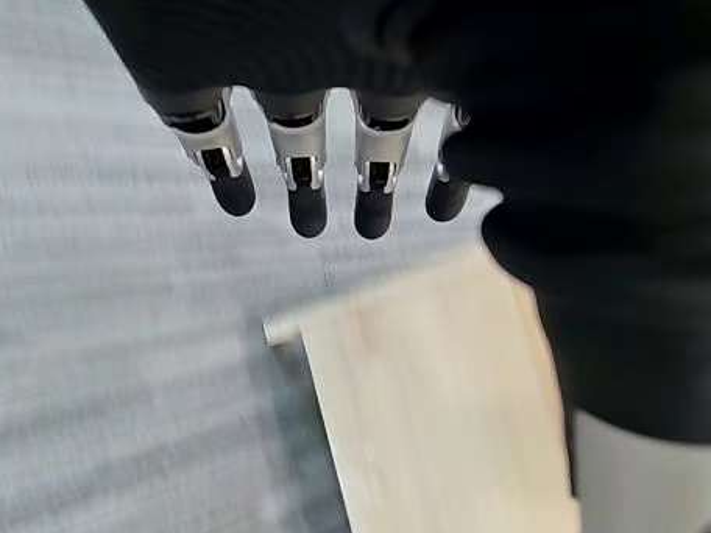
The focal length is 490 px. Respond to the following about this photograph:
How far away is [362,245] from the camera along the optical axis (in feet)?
2.639

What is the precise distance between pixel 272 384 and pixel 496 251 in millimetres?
626

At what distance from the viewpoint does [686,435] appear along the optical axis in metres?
0.055

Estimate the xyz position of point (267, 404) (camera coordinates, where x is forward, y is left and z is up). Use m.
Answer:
(0.644, 0.119, -0.187)

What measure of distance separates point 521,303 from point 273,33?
32.4cm

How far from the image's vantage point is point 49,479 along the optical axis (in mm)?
489

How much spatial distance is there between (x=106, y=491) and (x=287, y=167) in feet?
1.683

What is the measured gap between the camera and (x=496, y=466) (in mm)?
397

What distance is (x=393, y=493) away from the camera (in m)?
0.503

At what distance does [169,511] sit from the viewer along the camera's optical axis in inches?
21.50

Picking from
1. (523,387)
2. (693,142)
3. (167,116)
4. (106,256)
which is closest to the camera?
(693,142)

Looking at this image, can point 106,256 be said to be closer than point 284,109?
No

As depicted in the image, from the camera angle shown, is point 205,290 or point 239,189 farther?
point 205,290

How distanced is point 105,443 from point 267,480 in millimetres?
205

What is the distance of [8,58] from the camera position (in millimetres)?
558

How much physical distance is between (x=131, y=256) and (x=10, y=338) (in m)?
0.152

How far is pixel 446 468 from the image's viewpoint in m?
0.440

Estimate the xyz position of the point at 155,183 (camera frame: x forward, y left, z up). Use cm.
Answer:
(62.5, 25.7, 10.6)

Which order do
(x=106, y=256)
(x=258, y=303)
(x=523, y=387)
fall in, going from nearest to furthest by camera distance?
(x=523, y=387)
(x=106, y=256)
(x=258, y=303)

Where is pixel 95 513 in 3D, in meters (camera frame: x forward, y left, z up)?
(0.505, 0.278, -0.265)

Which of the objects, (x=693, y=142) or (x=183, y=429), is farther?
(x=183, y=429)

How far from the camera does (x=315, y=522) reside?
64.8 centimetres

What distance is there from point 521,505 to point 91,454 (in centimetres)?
44.0
